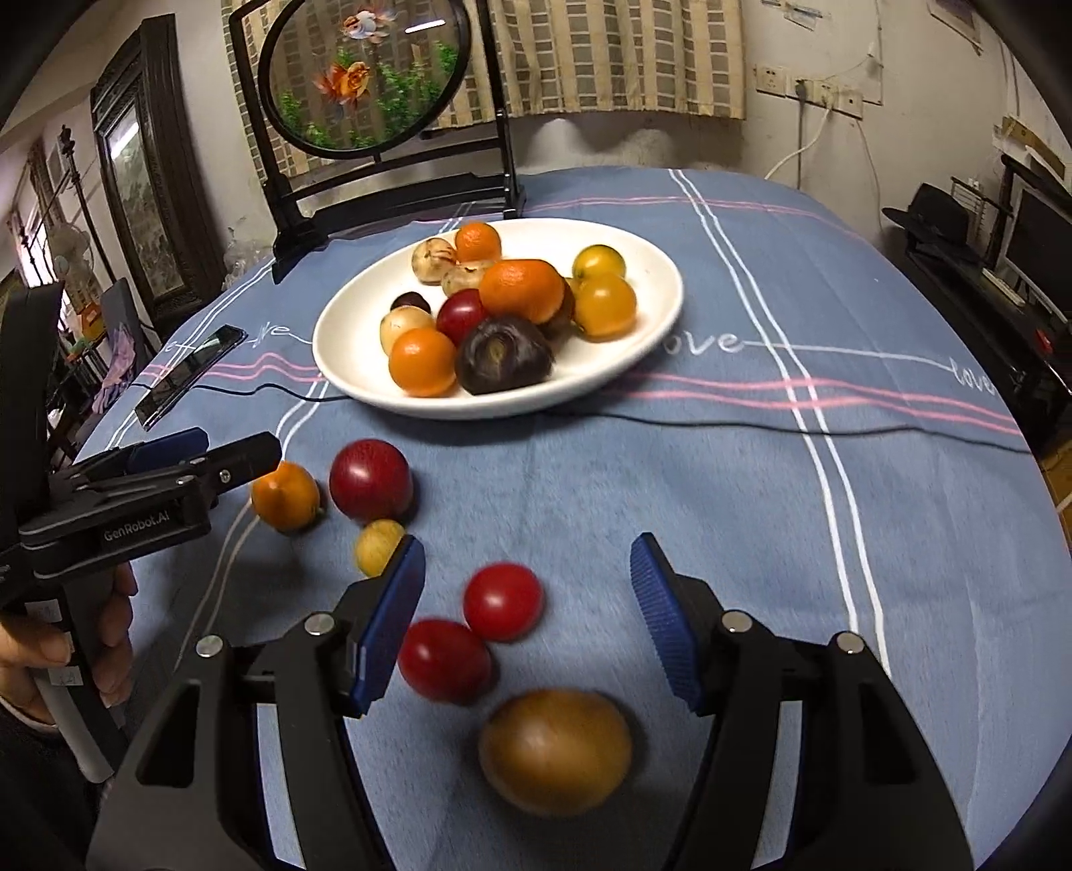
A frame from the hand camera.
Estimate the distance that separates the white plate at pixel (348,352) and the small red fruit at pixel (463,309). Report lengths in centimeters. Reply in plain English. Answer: The estimated distance from the small red fruit at pixel (463,309) to the white plate at pixel (348,352) is 9.6 cm.
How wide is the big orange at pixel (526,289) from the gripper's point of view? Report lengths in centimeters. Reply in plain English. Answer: The big orange at pixel (526,289) is approximately 4.4 cm in width.
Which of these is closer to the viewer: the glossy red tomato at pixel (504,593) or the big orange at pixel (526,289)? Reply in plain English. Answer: Comparing the glossy red tomato at pixel (504,593) and the big orange at pixel (526,289), the smaller distance from the camera belongs to the glossy red tomato.
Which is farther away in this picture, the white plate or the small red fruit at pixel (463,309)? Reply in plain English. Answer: Between the white plate and the small red fruit at pixel (463,309), the more distant from the lens is the white plate.
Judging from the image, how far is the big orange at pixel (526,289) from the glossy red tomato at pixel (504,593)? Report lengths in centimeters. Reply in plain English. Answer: A string stretched from the big orange at pixel (526,289) to the glossy red tomato at pixel (504,593) would measure 14.4 cm.
